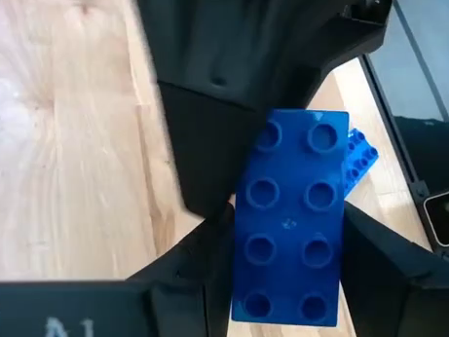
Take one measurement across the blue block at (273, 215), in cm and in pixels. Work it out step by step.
True span: about 3.0 cm
Endpoints: (236, 213), (341, 219)
Span in pixels = sqrt((341 - 236)^2 + (219 - 213)^2) = 105 px
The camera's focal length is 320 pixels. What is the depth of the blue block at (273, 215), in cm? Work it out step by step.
Depth = focal length * true span / span in pixels = 320 * 3.0 / 105 = 9.1 cm
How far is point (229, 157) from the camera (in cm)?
7.7
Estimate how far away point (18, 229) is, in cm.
15.7
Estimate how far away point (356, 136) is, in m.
0.253
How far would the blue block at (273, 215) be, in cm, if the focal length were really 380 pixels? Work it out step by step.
Depth = focal length * true span / span in pixels = 380 * 3.0 / 105 = 10.9 cm
